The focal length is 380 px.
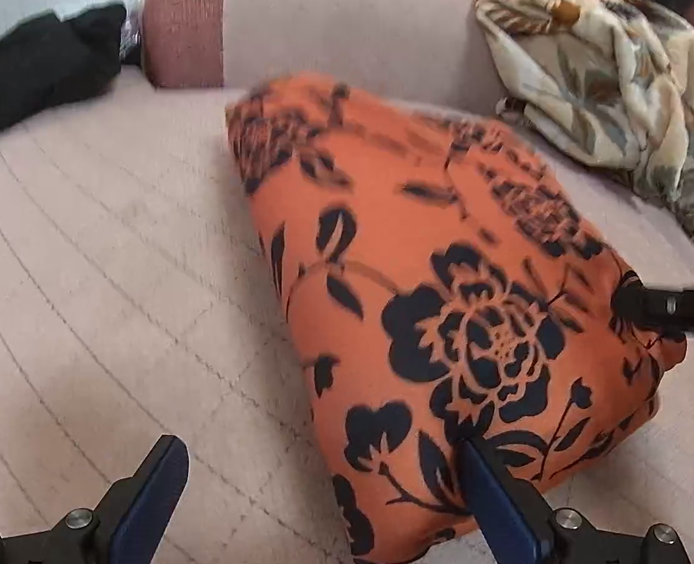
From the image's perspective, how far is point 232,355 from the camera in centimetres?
15.3

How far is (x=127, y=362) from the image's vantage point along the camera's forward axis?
0.453 feet

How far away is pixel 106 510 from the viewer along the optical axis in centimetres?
6.0

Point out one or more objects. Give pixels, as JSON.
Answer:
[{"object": "crumpled black cloth", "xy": [19, 77]}, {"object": "cream floral blanket", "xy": [612, 70]}, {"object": "pale pink quilted bed cover", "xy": [26, 281]}]

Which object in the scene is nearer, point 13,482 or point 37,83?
point 13,482

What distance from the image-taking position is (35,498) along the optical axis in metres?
0.093

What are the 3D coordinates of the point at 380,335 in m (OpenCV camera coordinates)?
(0.011, 0.017, 0.119)

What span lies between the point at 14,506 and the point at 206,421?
97 mm

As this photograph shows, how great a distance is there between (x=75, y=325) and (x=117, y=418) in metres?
0.054

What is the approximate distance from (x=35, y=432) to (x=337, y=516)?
0.426 feet

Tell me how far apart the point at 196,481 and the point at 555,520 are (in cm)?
12.1

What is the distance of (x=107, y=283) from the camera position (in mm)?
162

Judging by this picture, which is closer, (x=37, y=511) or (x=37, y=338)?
(x=37, y=511)

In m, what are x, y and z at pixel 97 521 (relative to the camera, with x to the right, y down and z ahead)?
(-0.052, 0.049, 0.055)

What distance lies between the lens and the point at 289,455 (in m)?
0.136

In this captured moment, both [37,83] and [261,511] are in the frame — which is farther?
[37,83]

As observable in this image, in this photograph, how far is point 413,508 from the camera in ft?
0.312

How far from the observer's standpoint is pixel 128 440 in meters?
0.120
